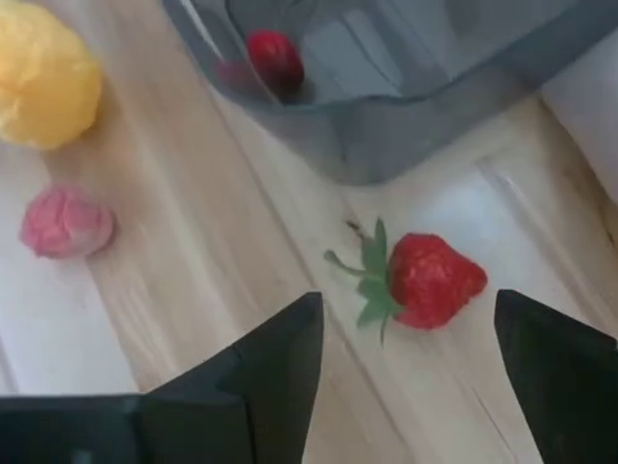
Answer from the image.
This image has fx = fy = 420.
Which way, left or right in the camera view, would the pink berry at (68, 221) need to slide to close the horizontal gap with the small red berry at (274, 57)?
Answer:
Right.
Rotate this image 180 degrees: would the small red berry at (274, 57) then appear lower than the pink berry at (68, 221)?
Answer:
Yes.
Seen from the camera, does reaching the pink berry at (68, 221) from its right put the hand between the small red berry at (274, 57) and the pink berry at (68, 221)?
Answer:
Yes.
